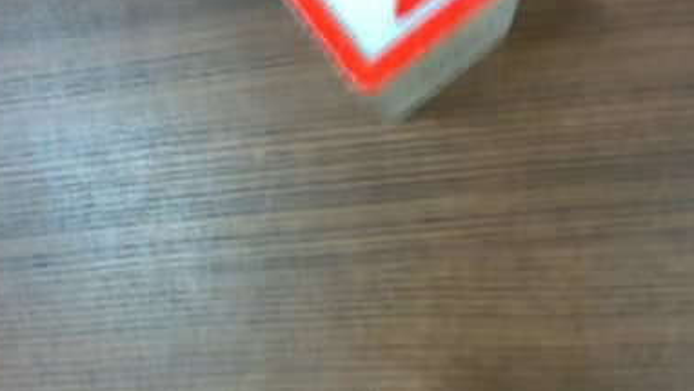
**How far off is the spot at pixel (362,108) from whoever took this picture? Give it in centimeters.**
12.1

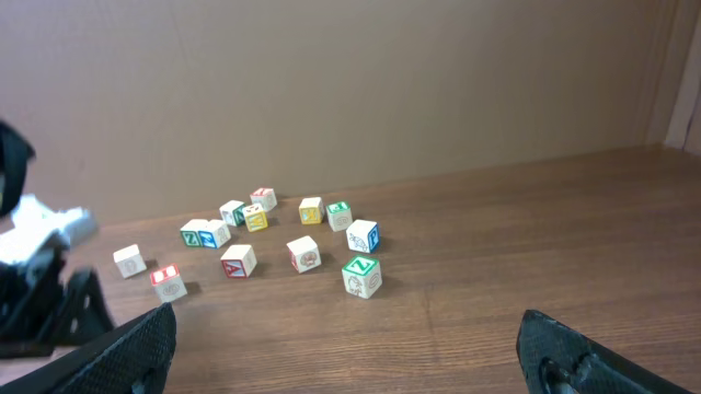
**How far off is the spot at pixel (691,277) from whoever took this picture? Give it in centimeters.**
33.3

